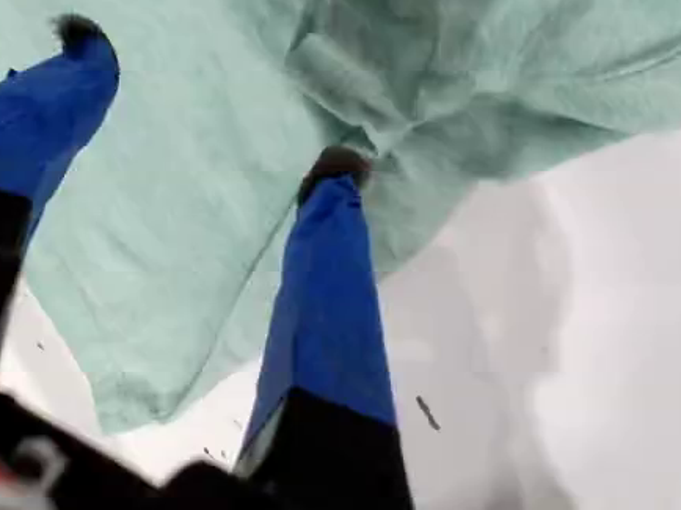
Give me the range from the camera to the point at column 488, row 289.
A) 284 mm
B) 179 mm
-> A
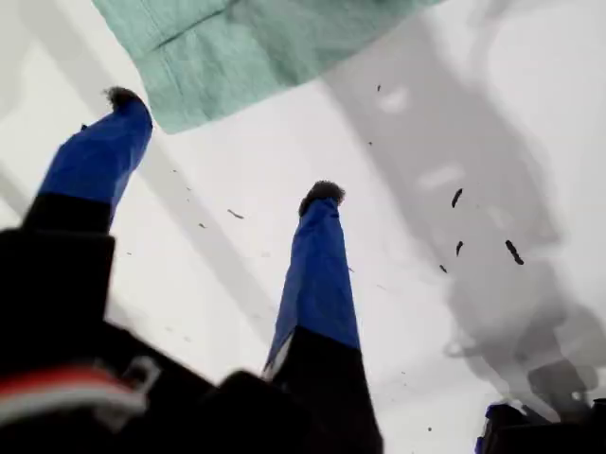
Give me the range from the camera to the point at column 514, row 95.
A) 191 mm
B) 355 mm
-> A
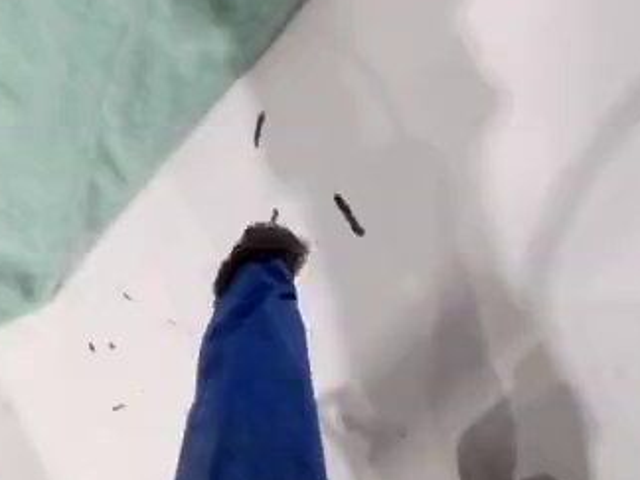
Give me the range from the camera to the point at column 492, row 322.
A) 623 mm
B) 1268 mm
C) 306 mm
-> C
